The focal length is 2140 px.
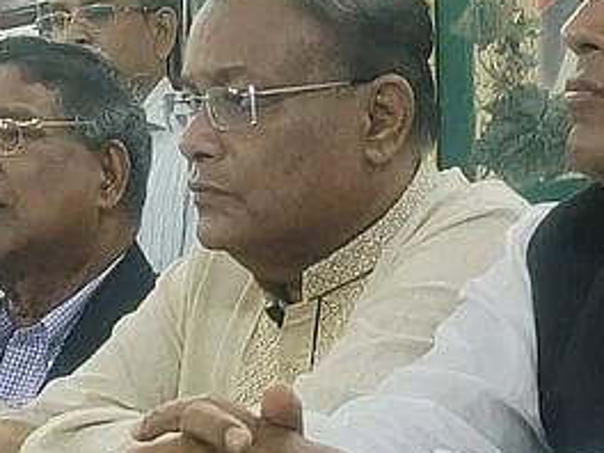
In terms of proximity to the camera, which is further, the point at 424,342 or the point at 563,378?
the point at 424,342

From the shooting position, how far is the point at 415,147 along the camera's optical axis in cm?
248

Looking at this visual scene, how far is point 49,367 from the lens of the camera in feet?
9.72

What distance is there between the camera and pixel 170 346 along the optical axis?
103 inches

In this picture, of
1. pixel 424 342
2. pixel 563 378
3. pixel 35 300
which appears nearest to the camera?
pixel 563 378

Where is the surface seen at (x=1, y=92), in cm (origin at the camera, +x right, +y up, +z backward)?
(-43, 19, -306)

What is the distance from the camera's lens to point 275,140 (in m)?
2.42

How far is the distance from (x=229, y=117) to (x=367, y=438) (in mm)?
761

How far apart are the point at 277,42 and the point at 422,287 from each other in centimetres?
36

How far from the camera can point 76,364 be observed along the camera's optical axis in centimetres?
293

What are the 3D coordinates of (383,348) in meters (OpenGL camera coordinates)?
(0.08, -0.12, -2.15)

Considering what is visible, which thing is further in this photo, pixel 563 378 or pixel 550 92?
pixel 550 92

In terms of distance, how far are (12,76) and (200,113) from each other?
692mm

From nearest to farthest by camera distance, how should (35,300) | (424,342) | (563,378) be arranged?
1. (563,378)
2. (424,342)
3. (35,300)

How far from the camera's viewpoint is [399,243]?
240cm

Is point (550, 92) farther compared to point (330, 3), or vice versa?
point (550, 92)

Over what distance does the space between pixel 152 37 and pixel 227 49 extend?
121 cm

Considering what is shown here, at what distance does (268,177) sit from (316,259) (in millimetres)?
113

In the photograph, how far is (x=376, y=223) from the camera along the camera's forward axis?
8.03 feet

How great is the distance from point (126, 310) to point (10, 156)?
279 millimetres

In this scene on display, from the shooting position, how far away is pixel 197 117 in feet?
8.04

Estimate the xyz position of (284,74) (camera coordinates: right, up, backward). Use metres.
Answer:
(-0.02, 0.17, -2.42)

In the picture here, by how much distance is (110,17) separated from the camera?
360cm
